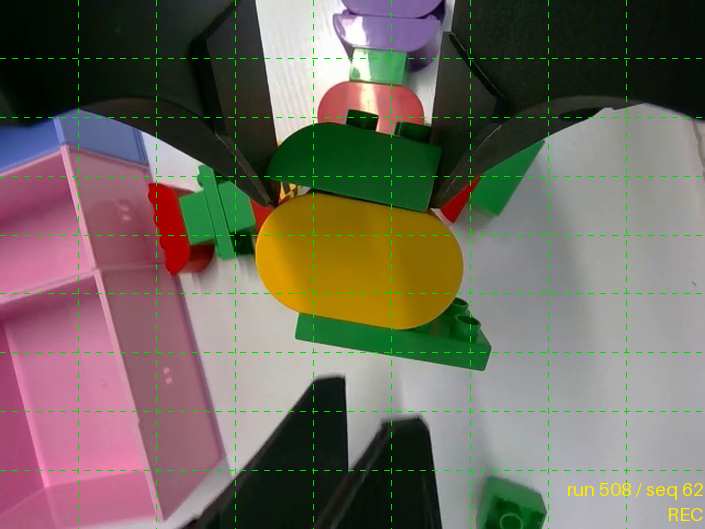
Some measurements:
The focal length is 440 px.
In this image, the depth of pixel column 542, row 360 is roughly 0.26 metres.
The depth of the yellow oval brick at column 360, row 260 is 0.13 metres.
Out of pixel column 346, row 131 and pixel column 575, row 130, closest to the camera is pixel column 346, row 131.
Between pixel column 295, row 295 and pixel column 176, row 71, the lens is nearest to pixel column 176, row 71.
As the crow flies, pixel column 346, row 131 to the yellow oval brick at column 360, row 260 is 0.04 metres.
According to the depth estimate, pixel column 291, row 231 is 0.12 metres from the camera.
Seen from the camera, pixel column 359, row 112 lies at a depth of 0.12 metres.
